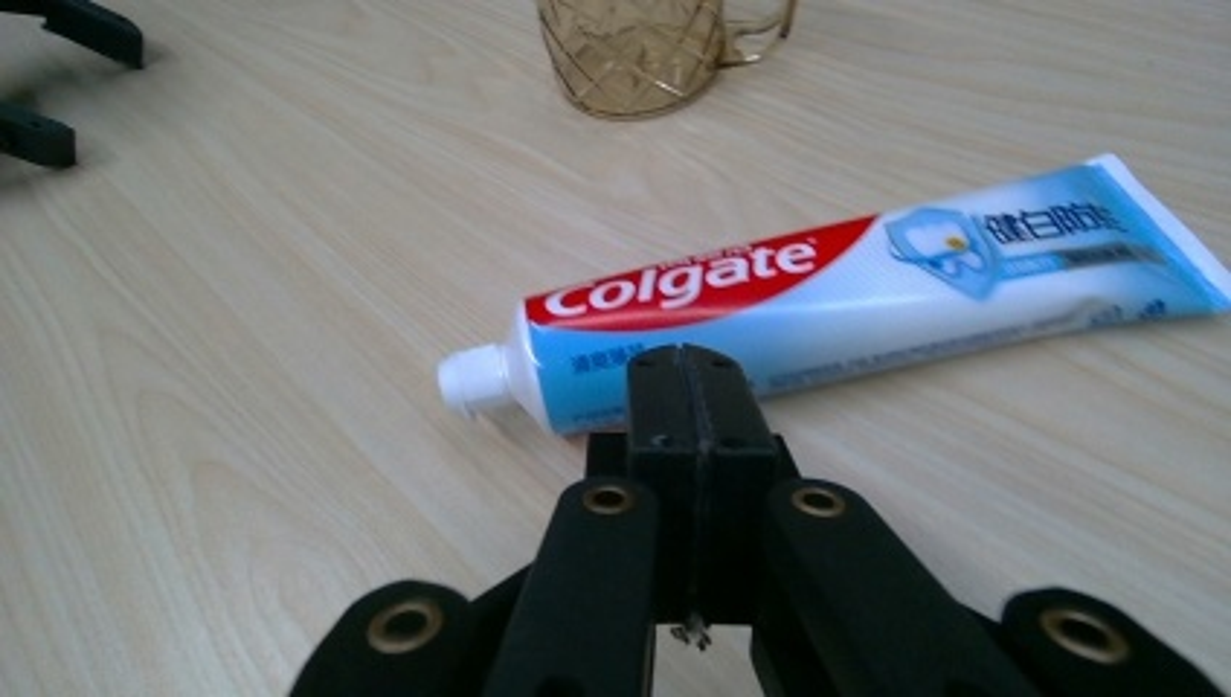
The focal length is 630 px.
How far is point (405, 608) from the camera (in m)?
0.057
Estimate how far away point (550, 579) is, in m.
0.058
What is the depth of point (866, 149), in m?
0.225
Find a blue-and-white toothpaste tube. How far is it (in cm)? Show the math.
Pixel: (1052, 254)
Edge pixels: (439, 369), (1184, 229)
Apparent span = sqrt((1184 - 439)^2 + (369 - 229)^2) = 758 px
Physical span ≈ 20.6 cm
Distance from the camera = focal length * physical span / apparent span = 630 * 20.6 / 758 = 17.1 cm
